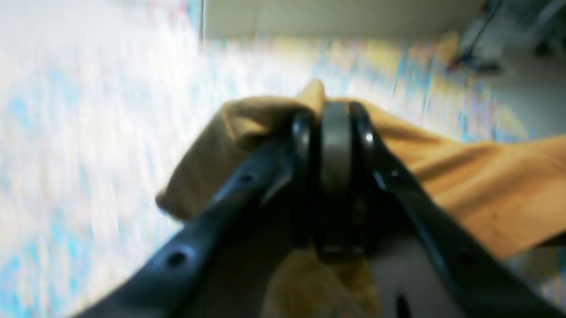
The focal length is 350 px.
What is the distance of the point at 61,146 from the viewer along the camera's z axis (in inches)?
21.33

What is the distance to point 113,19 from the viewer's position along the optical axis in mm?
744

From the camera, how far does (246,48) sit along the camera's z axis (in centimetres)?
76.4

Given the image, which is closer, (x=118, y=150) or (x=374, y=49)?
(x=118, y=150)

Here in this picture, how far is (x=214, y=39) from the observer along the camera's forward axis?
2.406 feet

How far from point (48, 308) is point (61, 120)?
27.9cm

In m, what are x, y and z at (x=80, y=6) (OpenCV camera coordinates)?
(-0.403, -0.309, 0.749)

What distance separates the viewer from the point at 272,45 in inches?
31.08

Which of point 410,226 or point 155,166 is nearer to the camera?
point 410,226

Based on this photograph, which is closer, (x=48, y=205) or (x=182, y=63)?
(x=48, y=205)

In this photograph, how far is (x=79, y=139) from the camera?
55.4 centimetres

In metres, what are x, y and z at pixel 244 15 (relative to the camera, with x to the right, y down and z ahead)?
(-0.074, -0.288, 0.700)

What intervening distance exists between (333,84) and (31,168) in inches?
20.74

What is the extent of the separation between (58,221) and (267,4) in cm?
50.9

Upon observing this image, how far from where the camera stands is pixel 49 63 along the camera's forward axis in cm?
63.7

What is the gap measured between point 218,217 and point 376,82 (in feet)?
2.49

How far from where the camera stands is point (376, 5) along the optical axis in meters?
0.77

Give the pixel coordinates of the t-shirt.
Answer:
(478, 182)
